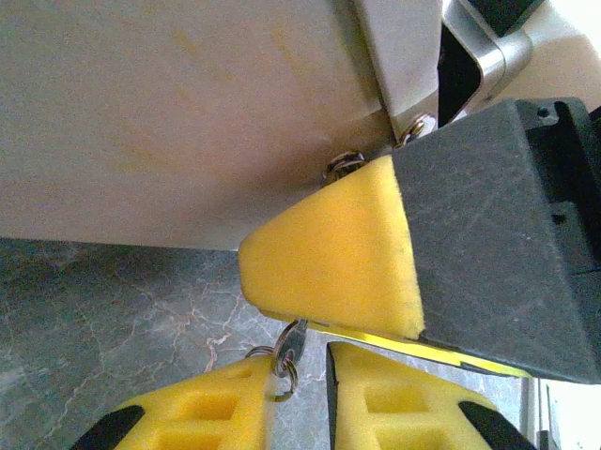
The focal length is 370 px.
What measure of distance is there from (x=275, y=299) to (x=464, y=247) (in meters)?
0.037

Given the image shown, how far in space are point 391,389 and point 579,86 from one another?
0.110 meters

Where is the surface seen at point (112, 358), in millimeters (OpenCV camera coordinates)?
(-63, 46, 126)

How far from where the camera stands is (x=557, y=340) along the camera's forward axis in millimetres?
65

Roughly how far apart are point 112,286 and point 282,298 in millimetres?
92

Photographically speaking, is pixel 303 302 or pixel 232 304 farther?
pixel 232 304

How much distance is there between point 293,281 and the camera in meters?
0.073

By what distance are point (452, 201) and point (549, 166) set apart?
0.036m

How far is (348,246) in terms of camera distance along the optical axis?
68 millimetres

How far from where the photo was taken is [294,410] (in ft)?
0.586

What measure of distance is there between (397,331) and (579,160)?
0.061 m

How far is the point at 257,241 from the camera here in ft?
0.260

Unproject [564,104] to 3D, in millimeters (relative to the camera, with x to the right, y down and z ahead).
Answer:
(62, -28, 84)

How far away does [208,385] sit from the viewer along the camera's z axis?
0.071m

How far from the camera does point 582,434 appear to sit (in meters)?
0.652

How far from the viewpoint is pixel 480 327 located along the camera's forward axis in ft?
0.212

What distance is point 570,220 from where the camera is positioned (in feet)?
0.257

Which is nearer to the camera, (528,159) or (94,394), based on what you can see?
(528,159)

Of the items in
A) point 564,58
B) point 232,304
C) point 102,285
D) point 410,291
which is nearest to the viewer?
point 410,291

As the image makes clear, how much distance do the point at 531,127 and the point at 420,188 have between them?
35mm

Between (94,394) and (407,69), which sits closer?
(407,69)

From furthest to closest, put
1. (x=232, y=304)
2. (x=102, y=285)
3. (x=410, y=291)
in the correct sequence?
1. (x=232, y=304)
2. (x=102, y=285)
3. (x=410, y=291)

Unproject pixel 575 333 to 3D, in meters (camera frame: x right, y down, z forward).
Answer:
(0.049, 0.019, 0.064)
